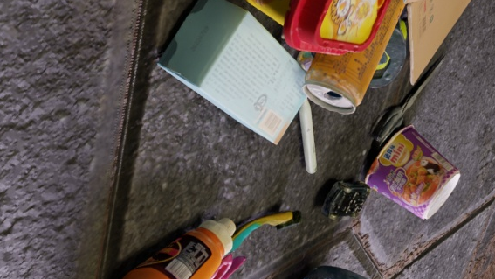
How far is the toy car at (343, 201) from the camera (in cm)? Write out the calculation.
Opposite edges: (324, 198), (367, 198)
Actual span parallel to the image plane ~ 5.7 cm
Span in the image = 367 - 324 = 43 px
Focal length ~ 800 px
Depth = focal length * actual span / span in the image = 800 * 5.7 / 43 = 106.0 cm
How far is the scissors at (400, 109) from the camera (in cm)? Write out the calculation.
Opposite edges: (445, 56), (372, 132)
Actual span parallel to the image plane ~ 14.7 cm
Span in the image = sqrt((445 - 372)**2 + (132 - 56)**2) = 105 px
Depth = focal length * actual span / span in the image = 800 * 14.7 / 105 = 112.0 cm
